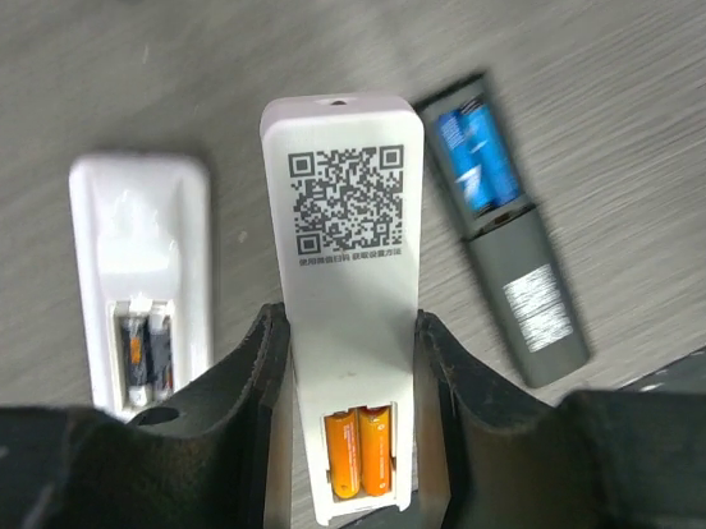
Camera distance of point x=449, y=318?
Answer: ~24.1 cm
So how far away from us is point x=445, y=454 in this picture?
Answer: ~8.6 cm
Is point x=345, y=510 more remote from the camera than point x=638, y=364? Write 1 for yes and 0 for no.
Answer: 0
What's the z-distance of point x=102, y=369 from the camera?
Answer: ~20.8 cm
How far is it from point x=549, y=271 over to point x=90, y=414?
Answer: ~21.3 cm
